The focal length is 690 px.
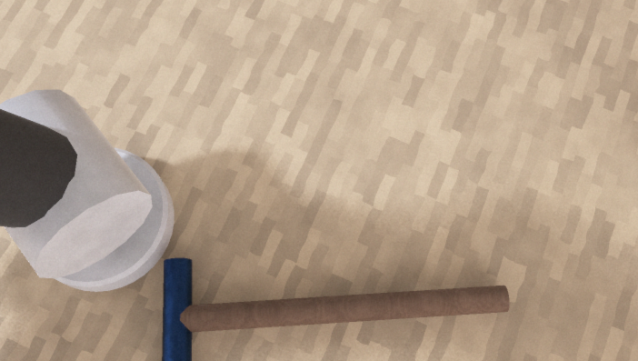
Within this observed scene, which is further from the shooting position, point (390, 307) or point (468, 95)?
point (468, 95)

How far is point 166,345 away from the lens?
2.054ft

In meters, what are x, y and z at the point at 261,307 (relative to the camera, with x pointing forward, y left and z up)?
(0.635, 0.053, -0.116)

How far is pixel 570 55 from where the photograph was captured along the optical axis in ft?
2.42

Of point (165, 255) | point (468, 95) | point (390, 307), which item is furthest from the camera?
point (468, 95)

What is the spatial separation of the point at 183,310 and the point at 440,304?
0.774 ft

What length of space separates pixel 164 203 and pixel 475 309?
0.31m

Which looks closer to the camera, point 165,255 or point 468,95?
point 165,255

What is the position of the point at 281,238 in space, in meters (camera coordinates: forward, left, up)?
(0.680, 0.037, -0.057)

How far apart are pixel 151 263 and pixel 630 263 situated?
18.24 inches

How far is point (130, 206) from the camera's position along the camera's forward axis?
1.819 feet

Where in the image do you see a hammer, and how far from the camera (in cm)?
[298,312], 63.2 cm

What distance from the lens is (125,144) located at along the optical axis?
71.3 centimetres

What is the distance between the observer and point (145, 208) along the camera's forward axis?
578 mm

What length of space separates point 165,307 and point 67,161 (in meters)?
0.19

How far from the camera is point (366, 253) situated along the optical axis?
67.4 centimetres

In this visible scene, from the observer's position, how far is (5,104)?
1.752 ft

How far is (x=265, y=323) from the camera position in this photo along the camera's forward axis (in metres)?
0.63
